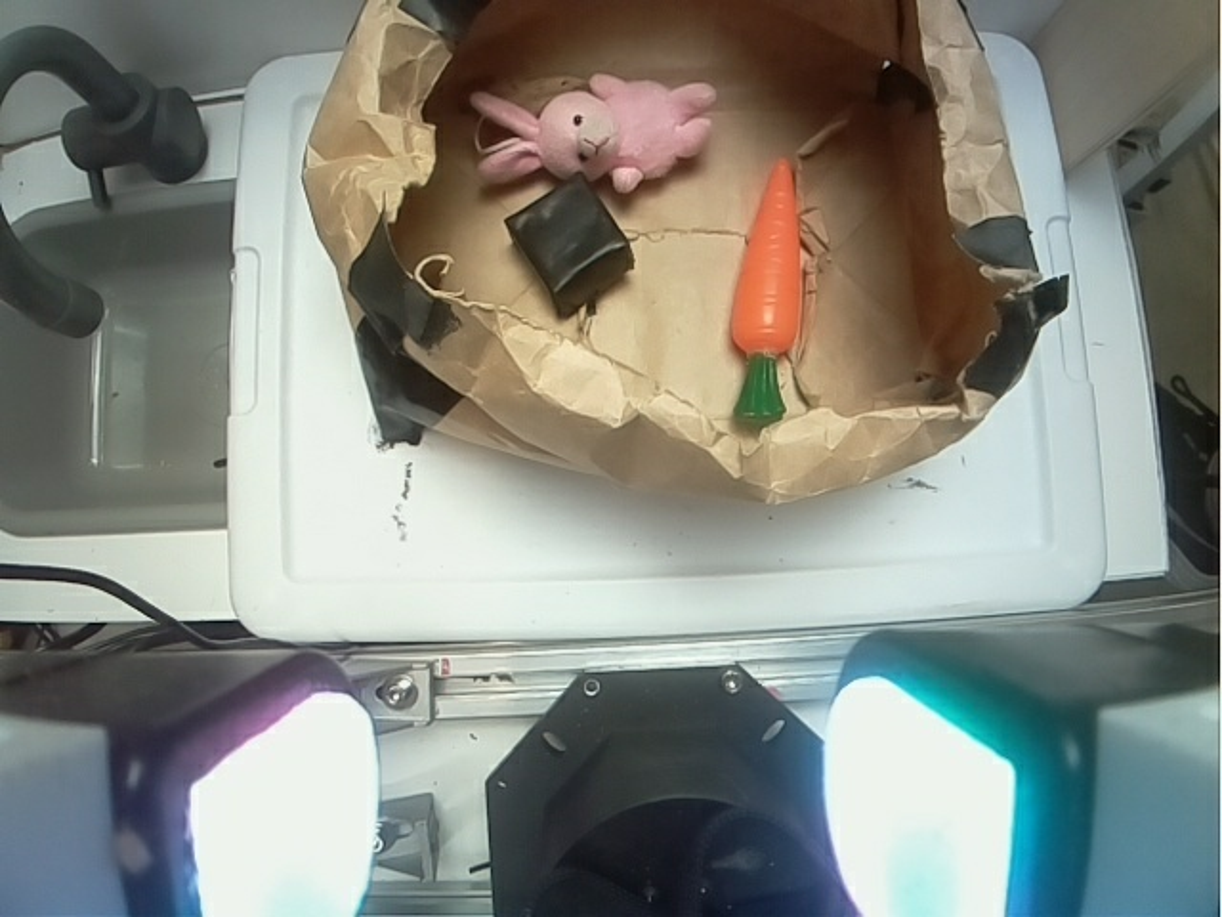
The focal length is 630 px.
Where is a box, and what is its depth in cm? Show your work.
Position in the image: (568, 247)
Opposite edges: (542, 197), (602, 290)
Span in pixels = √((602 − 542)² + (290 − 197)²) = 111 px
Physical span ≈ 4.8 cm
Depth = focal length × physical span ÷ span in pixels = 630 × 4.8 ÷ 111 = 27.2 cm
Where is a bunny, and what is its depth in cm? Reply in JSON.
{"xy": [602, 130], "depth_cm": 27.0}
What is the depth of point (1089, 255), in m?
0.303
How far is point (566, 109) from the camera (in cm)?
27.1
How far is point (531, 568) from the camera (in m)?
0.292
